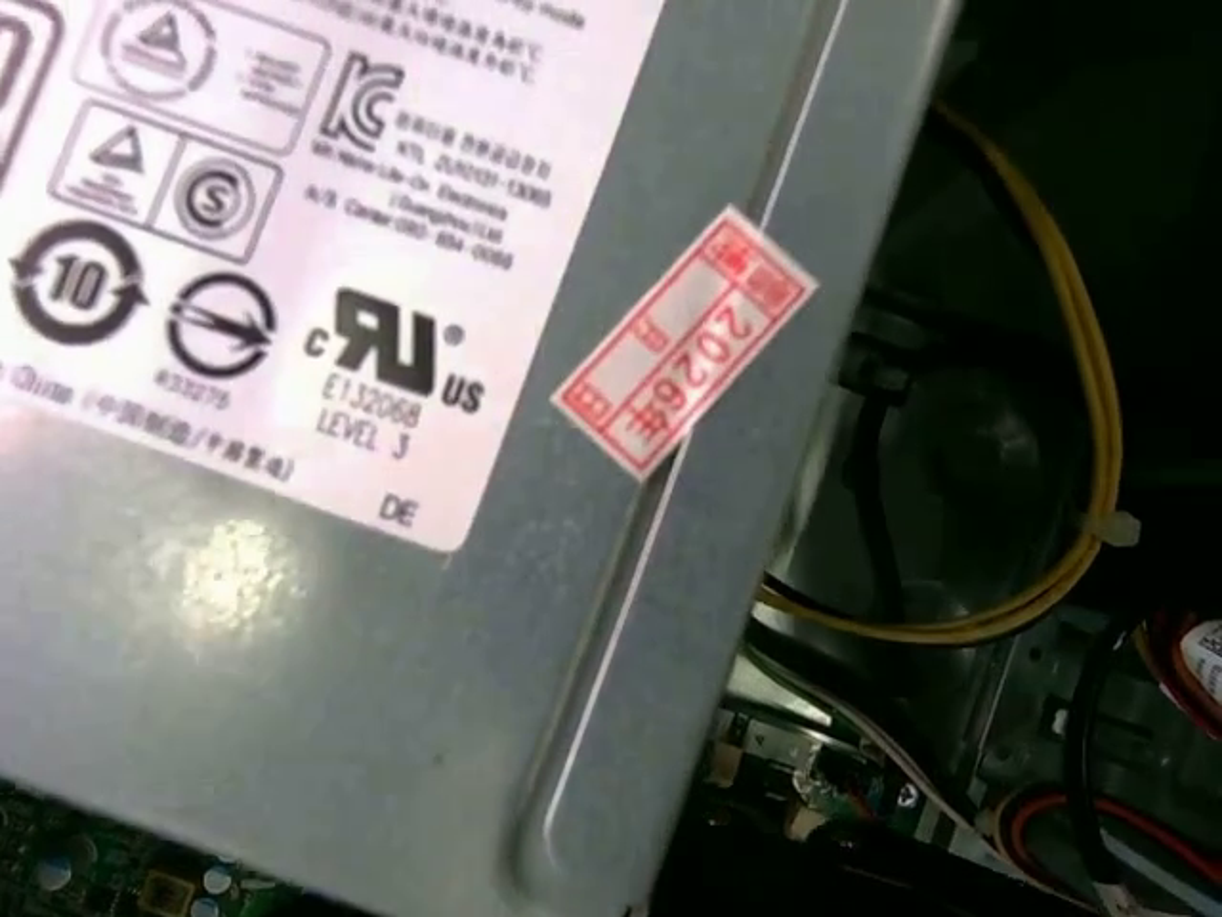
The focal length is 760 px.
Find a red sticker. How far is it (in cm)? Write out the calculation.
Position in the image: (684, 339)
Edges: (596, 440), (775, 244)
Apparent span = √((775 − 596)² + (440 − 244)²) = 265 px
Physical span ≈ 1.5 cm
Distance = focal length × physical span ÷ apparent span = 760 × 1.5 ÷ 265 = 4.3 cm
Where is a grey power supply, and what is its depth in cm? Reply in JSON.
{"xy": [380, 631], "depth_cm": 4.1}
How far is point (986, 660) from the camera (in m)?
0.20
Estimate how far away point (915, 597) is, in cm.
19.7
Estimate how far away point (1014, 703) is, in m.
0.19
